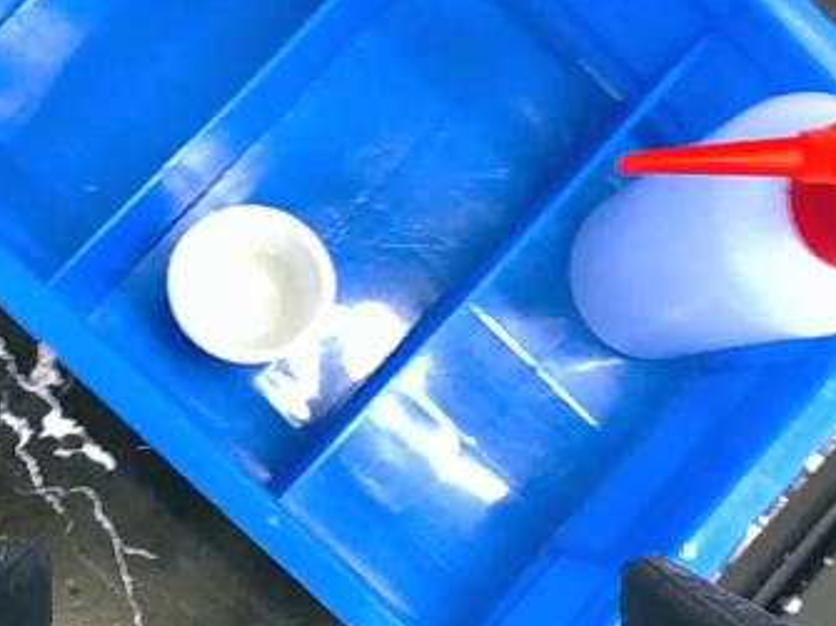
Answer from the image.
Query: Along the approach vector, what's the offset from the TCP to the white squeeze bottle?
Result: Estimated 9.7cm.
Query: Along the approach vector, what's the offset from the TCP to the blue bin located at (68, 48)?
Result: Estimated 21.5cm.
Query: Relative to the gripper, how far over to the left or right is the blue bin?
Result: I'd say 9.1cm to the left.
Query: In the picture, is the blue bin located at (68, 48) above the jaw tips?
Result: Yes.
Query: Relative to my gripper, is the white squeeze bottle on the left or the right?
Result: Right, no doubt.
